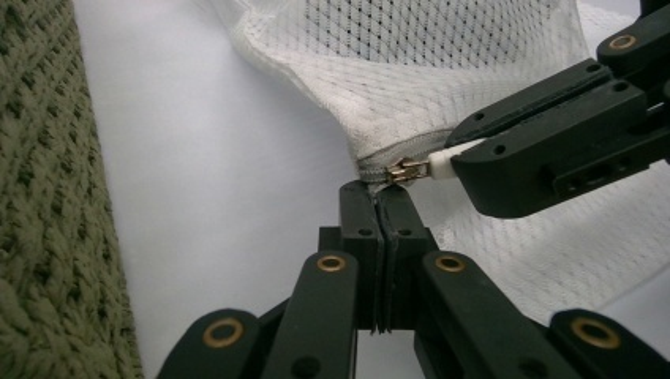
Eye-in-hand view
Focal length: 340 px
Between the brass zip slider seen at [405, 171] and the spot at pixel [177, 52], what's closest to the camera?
brass zip slider seen at [405, 171]
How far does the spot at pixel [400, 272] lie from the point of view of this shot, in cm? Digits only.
6.8
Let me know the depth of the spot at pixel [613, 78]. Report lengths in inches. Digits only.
3.1
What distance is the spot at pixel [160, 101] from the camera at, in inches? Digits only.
8.4
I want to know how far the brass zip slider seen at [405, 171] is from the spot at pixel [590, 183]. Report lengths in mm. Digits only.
39
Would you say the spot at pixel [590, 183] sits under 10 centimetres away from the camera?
yes
